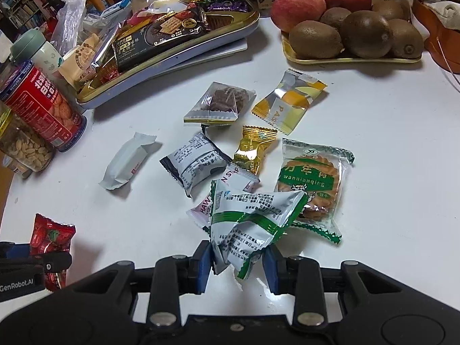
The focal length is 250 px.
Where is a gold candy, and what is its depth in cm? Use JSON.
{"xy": [253, 148], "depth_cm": 22.6}
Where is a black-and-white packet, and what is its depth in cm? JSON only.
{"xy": [195, 163], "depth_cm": 22.4}
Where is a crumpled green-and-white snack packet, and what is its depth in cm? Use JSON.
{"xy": [253, 221], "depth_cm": 13.7}
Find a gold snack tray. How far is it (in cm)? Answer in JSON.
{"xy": [249, 20], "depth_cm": 27.8}
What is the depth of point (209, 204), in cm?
21.2
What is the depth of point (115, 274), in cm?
7.8
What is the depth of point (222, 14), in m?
0.282
